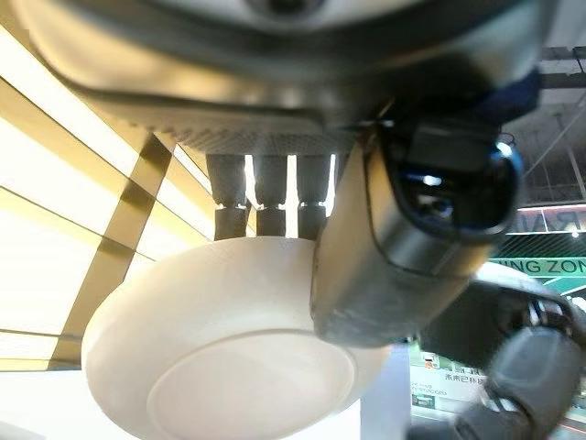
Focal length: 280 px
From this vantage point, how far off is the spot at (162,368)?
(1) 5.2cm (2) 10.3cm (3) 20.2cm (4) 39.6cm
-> 2
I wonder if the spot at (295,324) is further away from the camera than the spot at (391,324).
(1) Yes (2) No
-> 1
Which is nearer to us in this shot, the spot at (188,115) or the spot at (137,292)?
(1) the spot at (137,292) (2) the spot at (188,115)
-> 2
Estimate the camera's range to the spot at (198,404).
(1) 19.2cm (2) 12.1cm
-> 2
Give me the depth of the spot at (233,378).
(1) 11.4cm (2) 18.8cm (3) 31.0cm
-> 1
